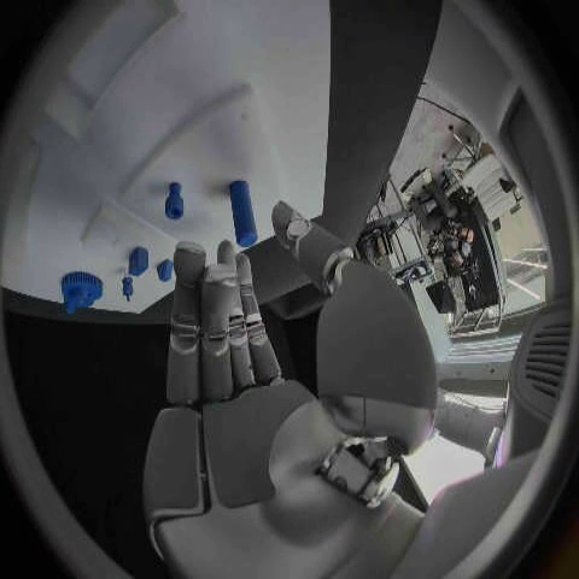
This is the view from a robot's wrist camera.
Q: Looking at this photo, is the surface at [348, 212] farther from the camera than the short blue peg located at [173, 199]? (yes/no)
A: Yes.
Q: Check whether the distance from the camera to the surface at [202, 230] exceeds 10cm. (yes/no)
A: Yes.
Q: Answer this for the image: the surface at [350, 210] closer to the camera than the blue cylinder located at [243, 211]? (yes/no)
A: No.
